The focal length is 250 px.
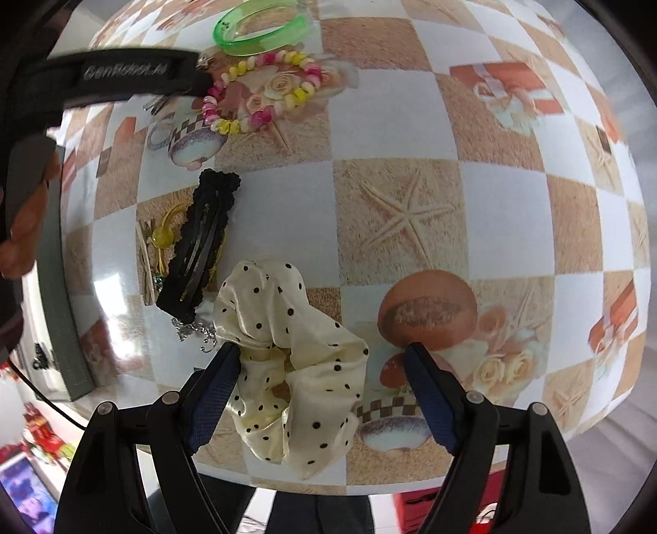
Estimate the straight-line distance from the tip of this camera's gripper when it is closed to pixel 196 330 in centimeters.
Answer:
7.6

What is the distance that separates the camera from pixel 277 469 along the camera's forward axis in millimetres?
130

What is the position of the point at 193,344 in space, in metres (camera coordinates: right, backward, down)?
(-0.078, -0.136, 0.038)

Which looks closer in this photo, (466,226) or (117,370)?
(466,226)

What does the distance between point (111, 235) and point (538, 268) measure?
0.943ft

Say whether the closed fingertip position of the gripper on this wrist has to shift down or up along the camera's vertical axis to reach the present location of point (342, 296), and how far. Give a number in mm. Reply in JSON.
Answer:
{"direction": "up", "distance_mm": 29}

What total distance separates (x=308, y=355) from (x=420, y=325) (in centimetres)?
5.9

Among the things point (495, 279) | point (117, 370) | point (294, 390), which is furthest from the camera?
point (117, 370)

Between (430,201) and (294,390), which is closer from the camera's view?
(294,390)

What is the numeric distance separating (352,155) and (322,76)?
0.181 feet

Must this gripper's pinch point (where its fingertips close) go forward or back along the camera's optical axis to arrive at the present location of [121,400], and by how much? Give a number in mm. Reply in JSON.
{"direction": "forward", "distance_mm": 24}

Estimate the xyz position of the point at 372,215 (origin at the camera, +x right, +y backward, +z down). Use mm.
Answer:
(24, -117, -31)

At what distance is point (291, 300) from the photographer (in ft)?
0.328

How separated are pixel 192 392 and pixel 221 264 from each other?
0.073 meters

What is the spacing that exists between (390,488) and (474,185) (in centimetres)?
19.1

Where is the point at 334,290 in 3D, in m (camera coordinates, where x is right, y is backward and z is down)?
(0.006, -0.123, 0.005)

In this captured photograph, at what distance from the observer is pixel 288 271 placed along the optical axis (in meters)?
0.104

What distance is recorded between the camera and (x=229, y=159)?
123 mm

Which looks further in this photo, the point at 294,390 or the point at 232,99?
the point at 232,99

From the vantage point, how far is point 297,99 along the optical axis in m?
0.107

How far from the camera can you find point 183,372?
0.455 feet

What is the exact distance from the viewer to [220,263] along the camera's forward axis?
0.129 meters

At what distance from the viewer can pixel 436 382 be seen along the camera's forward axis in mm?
81

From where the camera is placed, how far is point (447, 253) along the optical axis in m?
0.114

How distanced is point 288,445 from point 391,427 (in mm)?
67

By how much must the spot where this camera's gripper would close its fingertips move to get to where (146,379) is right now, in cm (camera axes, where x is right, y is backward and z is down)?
(-13.3, -1.6, 3.7)

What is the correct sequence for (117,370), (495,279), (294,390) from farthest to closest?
1. (117,370)
2. (495,279)
3. (294,390)
